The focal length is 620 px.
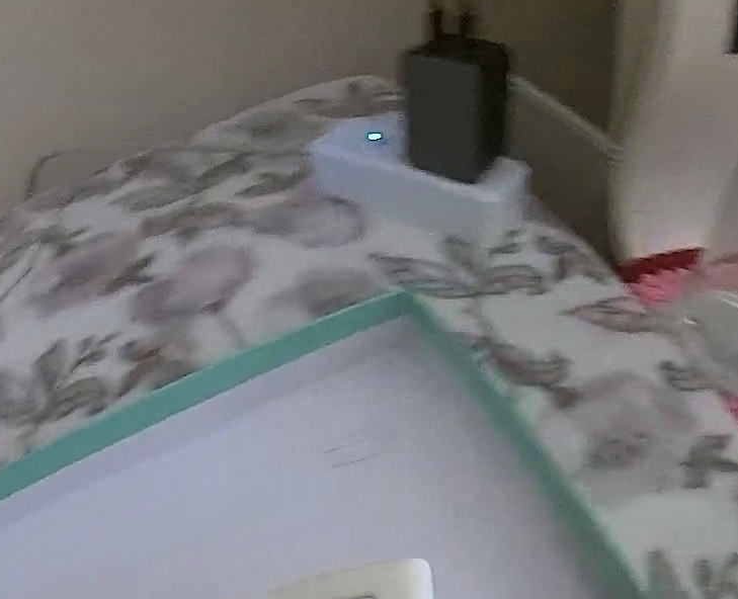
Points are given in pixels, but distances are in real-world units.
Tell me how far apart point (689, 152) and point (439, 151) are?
130 millimetres

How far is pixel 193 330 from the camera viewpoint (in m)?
0.295

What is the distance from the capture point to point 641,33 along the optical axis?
320mm

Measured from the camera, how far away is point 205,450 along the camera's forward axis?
238 mm

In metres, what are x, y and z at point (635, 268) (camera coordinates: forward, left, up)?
(0.314, -0.141, 0.023)

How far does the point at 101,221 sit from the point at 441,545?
29.9 centimetres

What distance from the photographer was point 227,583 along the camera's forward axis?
7.78 inches

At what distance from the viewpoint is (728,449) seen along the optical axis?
226 mm

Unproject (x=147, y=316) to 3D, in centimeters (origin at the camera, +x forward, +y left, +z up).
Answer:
(30.7, 11.2, -0.5)

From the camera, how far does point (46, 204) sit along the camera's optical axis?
16.12 inches

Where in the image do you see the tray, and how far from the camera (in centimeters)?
(118,414), 22.3 centimeters

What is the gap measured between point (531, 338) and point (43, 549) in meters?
0.229

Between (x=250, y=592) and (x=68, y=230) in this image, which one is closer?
(x=250, y=592)

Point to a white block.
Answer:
(417, 181)

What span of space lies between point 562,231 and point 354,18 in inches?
11.04

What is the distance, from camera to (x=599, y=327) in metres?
0.279

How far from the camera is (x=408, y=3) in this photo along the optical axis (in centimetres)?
50.1

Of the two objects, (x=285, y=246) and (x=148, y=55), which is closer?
(x=285, y=246)

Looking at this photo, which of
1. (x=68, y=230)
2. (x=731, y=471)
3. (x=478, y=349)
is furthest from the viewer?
(x=68, y=230)

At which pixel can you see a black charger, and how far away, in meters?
[458, 115], 0.289 meters
